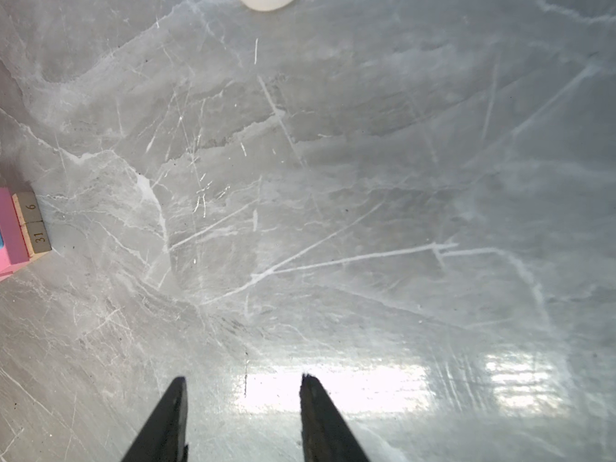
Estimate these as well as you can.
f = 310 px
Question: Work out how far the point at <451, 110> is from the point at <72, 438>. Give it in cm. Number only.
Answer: 35.9

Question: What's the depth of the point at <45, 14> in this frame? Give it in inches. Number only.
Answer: 7.5

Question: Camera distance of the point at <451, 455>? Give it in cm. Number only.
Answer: 16.2

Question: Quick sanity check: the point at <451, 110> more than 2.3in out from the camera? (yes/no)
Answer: yes

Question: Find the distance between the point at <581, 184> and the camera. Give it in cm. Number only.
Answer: 13.6

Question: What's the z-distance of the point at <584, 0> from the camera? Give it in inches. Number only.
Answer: 5.0

